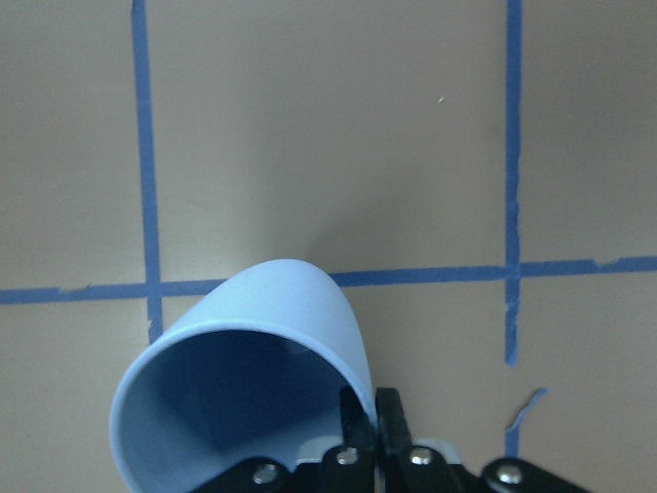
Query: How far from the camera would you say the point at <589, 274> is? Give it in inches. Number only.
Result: 12.7
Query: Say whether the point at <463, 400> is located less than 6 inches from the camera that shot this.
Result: No.
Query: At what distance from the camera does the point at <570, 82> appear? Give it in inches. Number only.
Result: 12.4
